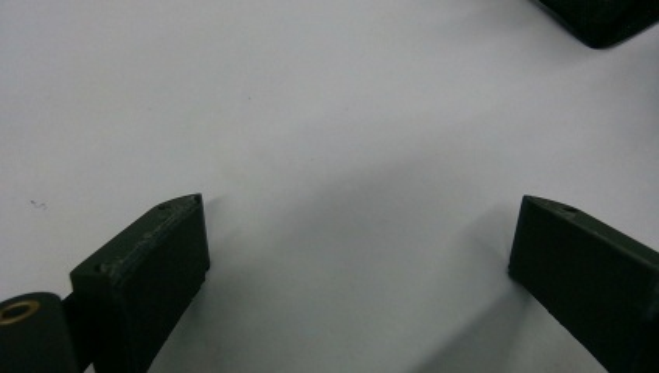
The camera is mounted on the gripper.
[request] Who's closer to the camera, the point at (240, 205) or the point at (600, 24)?
[reply] The point at (240, 205) is closer to the camera.
[request] Looking at this photo, what's the depth of the point at (52, 137)? Roughly is fine.
[reply] Around 125 millimetres.
[request] Would the point at (201, 334) be more than 200 millimetres from the camera in this shot? Return a boolean.
[reply] false
[request] Could you estimate how far the point at (521, 334) is from the camera? Roughly is fine.
[reply] Maybe 91 millimetres.
[request] What depth does the camera see the point at (501, 196) at? Roughly is fine.
[reply] 111 millimetres from the camera.
[request] Please report the distance between the lens and the point at (502, 95). Roughly is fine.
[reply] 130 millimetres.
[request] How far does the point at (201, 334) sit from the point at (240, 205)? Roughly is fine.
[reply] Roughly 40 millimetres in a straight line.
